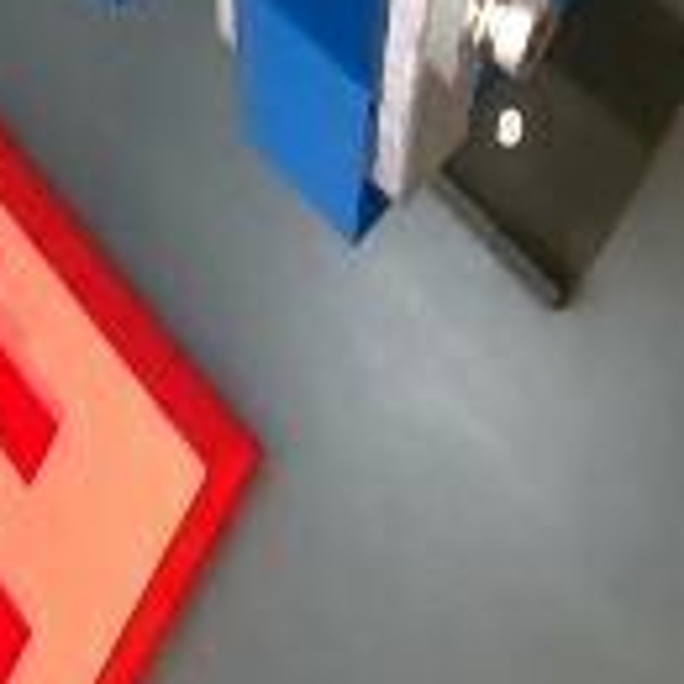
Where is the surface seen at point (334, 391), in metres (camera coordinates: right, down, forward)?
(-0.004, 0.016, 0.367)

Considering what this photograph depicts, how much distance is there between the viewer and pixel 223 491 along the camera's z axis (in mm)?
362

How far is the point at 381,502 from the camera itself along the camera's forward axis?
361 mm

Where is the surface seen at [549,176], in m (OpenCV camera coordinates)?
(0.081, -0.049, 0.328)

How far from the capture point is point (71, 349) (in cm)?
34.9

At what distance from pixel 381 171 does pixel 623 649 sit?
0.779 feet

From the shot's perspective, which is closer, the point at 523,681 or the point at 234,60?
the point at 523,681

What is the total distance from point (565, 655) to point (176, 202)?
22.6 cm

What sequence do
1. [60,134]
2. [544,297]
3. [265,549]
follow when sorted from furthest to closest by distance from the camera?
[60,134]
[265,549]
[544,297]

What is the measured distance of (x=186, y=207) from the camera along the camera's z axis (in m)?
0.390

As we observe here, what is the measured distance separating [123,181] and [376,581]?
0.187 metres

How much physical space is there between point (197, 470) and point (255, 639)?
83 millimetres

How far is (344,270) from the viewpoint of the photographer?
36.4cm

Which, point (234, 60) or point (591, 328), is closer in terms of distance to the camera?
point (591, 328)

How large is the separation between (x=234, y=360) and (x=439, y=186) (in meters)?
0.128

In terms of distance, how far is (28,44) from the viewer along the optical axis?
1.379 ft

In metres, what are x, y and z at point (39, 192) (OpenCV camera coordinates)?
(-0.152, -0.056, 0.401)

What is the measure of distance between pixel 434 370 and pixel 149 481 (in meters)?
0.123

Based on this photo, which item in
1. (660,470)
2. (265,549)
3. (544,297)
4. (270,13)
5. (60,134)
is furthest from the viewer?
(60,134)

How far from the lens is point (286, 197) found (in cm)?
37.3

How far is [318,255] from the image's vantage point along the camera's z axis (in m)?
0.368

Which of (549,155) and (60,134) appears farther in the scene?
(60,134)

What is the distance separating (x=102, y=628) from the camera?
13.65 inches
